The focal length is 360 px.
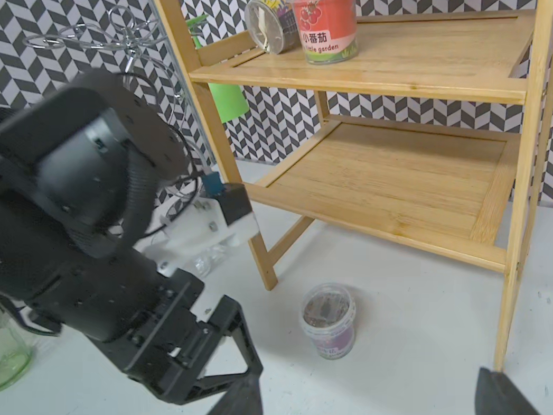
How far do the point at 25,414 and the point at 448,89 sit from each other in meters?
0.572

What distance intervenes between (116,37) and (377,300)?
73.3 centimetres

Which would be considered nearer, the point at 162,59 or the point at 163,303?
the point at 163,303

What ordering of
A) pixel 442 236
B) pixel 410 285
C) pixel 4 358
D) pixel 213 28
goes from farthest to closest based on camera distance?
pixel 213 28 → pixel 4 358 → pixel 410 285 → pixel 442 236

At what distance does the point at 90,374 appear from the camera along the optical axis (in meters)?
0.511

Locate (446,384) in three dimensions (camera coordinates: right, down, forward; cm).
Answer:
(18.5, 17.9, 37.1)

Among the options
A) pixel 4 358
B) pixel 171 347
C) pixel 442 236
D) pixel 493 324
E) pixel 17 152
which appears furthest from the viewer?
pixel 4 358

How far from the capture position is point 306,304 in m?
0.448

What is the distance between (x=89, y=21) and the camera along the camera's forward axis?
76.1cm

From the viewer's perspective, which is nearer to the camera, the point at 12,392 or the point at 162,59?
the point at 12,392

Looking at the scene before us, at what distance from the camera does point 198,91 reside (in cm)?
40.6

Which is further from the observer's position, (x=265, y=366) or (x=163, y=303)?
(x=265, y=366)

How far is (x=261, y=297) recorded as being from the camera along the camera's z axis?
526mm

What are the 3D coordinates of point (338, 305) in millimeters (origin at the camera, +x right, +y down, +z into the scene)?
(81, 113, 444)

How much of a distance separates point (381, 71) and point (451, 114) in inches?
14.38

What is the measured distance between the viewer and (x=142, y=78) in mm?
847

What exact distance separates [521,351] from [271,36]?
17.11 inches

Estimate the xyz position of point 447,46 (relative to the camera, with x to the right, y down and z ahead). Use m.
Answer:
(0.157, -0.137, 0.294)

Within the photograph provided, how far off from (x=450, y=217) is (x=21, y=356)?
0.586 meters

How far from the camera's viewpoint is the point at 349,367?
41.5 cm

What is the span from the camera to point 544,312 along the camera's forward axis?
15.59 inches

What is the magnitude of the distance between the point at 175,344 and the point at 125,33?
740 mm

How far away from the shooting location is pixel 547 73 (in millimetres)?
181
